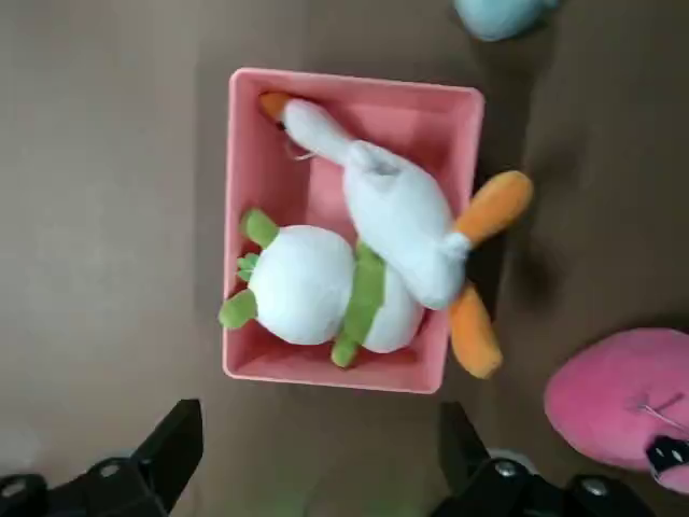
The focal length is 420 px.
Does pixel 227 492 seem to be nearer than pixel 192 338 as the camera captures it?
No

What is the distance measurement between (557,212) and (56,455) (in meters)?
0.76

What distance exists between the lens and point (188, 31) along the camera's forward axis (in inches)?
18.82

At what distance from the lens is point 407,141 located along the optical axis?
497 millimetres

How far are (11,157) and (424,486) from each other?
27.52 inches

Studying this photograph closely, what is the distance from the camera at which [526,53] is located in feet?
1.55

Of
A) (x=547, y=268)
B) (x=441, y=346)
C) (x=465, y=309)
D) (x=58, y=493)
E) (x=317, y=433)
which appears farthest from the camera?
(x=317, y=433)

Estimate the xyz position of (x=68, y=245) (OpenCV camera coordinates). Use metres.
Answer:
(-0.358, -0.020, 0.534)

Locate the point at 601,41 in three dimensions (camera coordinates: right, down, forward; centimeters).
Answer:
(29.0, -24.8, 46.9)

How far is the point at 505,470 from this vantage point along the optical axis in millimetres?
95

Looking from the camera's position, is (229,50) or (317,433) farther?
(317,433)

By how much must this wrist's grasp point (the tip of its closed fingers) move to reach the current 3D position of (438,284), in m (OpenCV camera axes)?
(0.095, -0.032, 0.234)

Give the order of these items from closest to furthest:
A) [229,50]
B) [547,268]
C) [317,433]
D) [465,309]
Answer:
[465,309] → [229,50] → [547,268] → [317,433]

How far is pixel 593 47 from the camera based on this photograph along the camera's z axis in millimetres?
471

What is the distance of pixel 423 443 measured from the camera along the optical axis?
582 mm

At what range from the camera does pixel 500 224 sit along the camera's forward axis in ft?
1.25

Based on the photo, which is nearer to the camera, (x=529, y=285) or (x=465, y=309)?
(x=465, y=309)

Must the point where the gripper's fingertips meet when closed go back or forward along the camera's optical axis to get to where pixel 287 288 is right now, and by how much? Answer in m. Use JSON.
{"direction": "forward", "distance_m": 0.278}

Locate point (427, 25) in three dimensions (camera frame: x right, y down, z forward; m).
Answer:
(0.093, -0.267, 0.471)

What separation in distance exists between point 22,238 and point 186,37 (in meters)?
0.33

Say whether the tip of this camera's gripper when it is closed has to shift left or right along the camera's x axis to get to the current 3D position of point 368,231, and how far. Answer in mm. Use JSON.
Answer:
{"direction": "right", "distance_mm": 31}

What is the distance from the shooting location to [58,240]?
53.3cm

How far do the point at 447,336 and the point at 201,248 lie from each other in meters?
0.32

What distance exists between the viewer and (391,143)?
1.636ft

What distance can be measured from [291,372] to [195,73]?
14.38 inches

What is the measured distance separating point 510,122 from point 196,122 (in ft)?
1.23

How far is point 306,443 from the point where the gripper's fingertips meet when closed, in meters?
0.48
